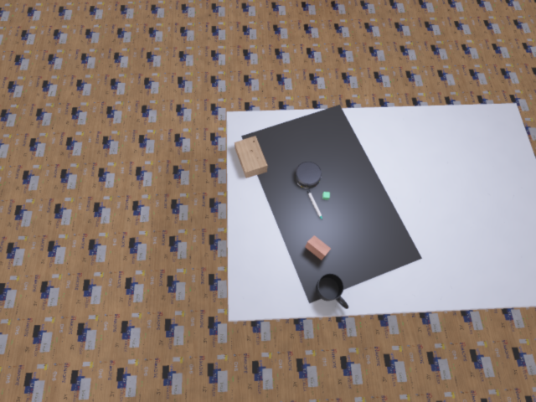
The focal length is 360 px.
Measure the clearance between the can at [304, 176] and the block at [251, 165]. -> Approximately 9.2 centimeters
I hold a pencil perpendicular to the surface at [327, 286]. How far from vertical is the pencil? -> Approximately 0 deg
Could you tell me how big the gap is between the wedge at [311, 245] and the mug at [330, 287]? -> Approximately 5.0 centimeters
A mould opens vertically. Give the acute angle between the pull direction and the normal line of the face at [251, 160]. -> Approximately 0 deg
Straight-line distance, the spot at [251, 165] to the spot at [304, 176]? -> Approximately 17.2 centimeters
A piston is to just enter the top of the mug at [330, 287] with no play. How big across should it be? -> Approximately 6.9 centimeters
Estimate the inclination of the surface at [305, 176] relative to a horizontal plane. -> Approximately 0 deg
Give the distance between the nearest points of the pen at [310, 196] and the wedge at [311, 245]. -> Approximately 5.6 centimeters
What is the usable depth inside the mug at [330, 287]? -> Approximately 5.5 centimeters
